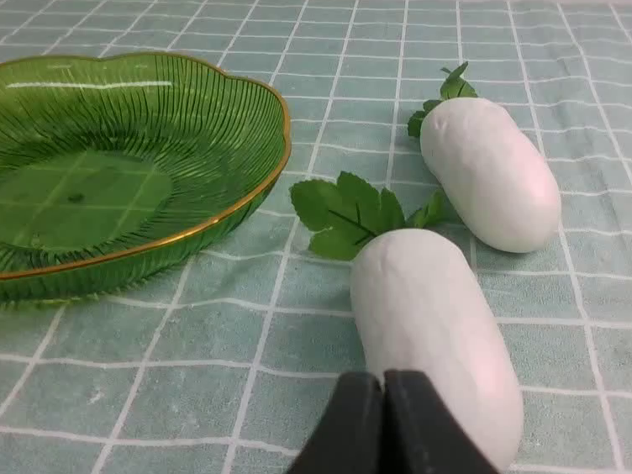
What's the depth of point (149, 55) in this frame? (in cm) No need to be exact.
around 52 cm
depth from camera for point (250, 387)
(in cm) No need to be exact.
around 32 cm
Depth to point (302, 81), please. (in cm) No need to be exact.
around 60 cm
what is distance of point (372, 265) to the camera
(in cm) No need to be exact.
around 32 cm
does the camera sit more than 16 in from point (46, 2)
yep
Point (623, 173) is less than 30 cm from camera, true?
nope
